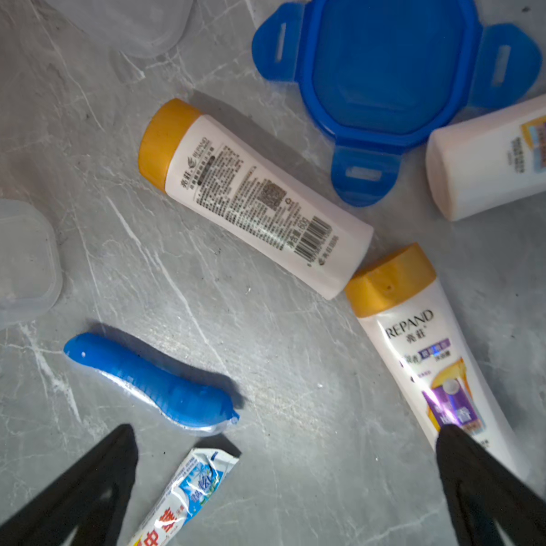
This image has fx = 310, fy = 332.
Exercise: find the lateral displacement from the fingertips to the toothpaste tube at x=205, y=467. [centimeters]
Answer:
left 4.9 cm
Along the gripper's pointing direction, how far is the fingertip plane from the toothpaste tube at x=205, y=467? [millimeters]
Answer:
52 mm
